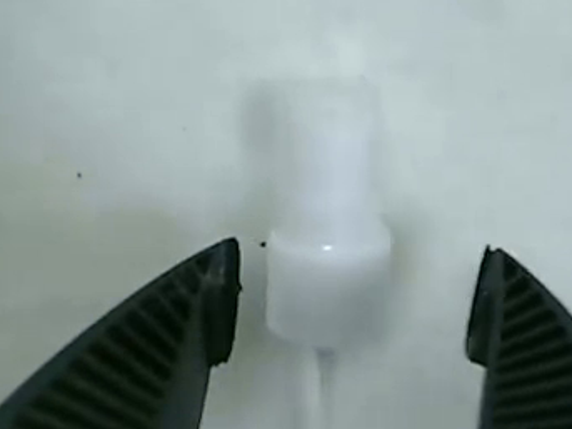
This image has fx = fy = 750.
* **point column 296, row 181 depth (centimetres):** 13.8
* **point column 245, row 171 depth (from camera) (centimetres):** 14.1
* **point column 247, row 112 distance from lens (centimetres):** 13.7
